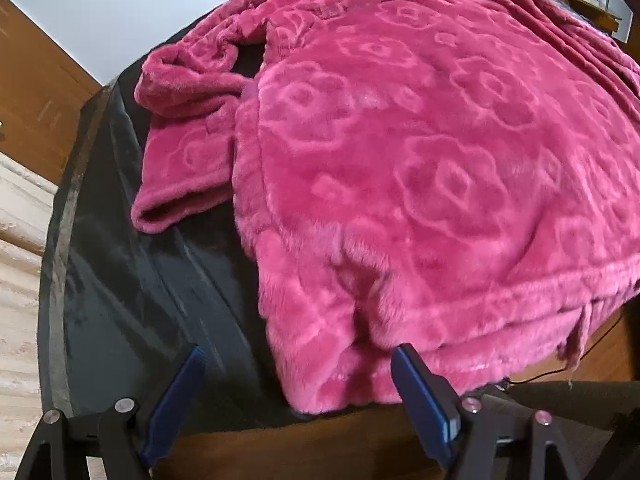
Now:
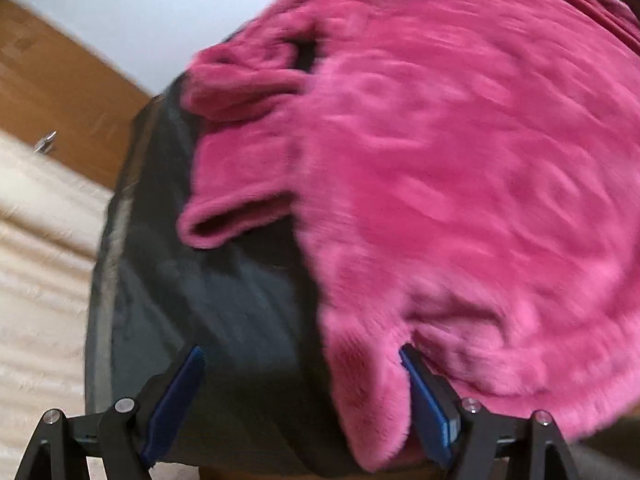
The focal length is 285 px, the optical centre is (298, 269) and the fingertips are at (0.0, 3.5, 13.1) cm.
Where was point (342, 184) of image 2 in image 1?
[268, 181]
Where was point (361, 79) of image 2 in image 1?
[293, 88]
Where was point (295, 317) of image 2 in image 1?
[231, 290]
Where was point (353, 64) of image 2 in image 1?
[288, 74]
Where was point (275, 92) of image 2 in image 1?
[219, 93]
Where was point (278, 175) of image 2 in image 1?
[216, 169]
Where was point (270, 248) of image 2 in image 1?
[209, 232]
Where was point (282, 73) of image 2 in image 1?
[226, 76]
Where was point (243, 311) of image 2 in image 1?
[188, 287]
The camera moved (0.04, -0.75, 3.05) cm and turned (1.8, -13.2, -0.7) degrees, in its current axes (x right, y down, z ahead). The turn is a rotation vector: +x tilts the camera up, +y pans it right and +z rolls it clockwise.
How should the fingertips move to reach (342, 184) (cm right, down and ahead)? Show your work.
In image 1: (268, 181)
Lens distortion: small
Corrected for the turn = (268, 181) rotated by (-1.8, 13.2, 0.7) degrees = (335, 191)
Disparity in x = 335 - 342 = -7 px, too small to triangulate
Estimated depth ≈ 11.9 cm
Right of the camera ≈ 1.9 cm
Down from the camera ≈ -3.7 cm
From the fingertips = (right, down, depth) - fingertips = (1.9, -3.7, 11.9) - (0.0, 3.5, 13.1) = (1.9, -7.2, -1.2) cm
Would closing now pinch that exact spot? no
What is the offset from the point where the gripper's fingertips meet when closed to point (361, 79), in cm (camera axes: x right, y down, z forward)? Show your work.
In image 1: (293, 88)
Lens distortion: too large to triangulate
Estimated depth ≈ 14.3 cm
Right of the camera ≈ 3.9 cm
Down from the camera ≈ -11.6 cm
From the fingertips = (right, down, depth) - fingertips = (3.9, -11.6, 14.3) - (0.0, 3.5, 13.1) = (3.9, -15.1, 1.2) cm
Would closing now pinch that exact spot? no
